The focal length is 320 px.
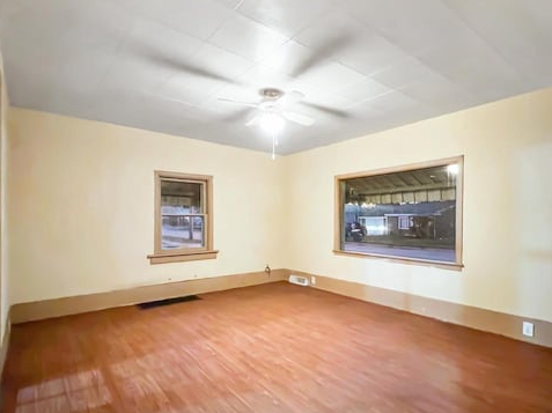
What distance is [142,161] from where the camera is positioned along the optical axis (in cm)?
503

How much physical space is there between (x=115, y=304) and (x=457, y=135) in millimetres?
5090

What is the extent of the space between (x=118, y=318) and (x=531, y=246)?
486 centimetres

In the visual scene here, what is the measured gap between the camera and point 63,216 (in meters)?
4.41

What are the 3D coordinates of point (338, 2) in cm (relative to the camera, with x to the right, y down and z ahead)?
(40, -125, 209)

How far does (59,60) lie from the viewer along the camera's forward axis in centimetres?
297

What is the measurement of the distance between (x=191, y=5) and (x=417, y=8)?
4.68 feet

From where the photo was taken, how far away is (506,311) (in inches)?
128

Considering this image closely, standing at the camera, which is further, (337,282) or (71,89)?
(337,282)

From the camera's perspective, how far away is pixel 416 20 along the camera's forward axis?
2199 millimetres

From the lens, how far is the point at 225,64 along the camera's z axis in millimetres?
2921

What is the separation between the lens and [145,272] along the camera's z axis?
497 centimetres

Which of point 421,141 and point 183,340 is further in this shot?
point 421,141

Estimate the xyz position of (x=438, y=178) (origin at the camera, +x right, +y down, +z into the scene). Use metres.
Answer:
(2.13, -0.35, 4.12)

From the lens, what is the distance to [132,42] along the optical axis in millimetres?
2640

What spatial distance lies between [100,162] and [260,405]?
155 inches

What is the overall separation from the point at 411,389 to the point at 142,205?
4.28 m

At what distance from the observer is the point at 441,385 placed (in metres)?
2.33

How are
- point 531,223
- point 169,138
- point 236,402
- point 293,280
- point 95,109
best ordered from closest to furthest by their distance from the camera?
point 236,402 < point 531,223 < point 95,109 < point 169,138 < point 293,280

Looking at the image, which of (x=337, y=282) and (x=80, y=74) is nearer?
(x=80, y=74)

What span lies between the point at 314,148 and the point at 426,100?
2602 millimetres

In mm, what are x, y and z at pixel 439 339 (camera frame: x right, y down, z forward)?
(1756, 1432, 3236)

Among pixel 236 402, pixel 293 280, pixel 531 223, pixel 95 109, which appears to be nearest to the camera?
pixel 236 402
